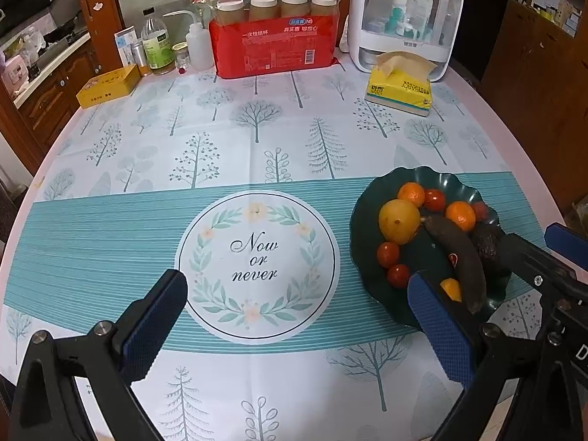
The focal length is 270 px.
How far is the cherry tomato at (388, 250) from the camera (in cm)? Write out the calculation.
Actual size ~ 3.0 cm
Opposite edges: (388, 241), (388, 268)
Size in the image = 268 - 241 = 27 px
Distance from the camera = focal length * actual size / size in the image = 270 * 3.0 / 27 = 30.0 cm
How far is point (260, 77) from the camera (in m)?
0.565
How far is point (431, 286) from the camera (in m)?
0.089
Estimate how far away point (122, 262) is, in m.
0.299
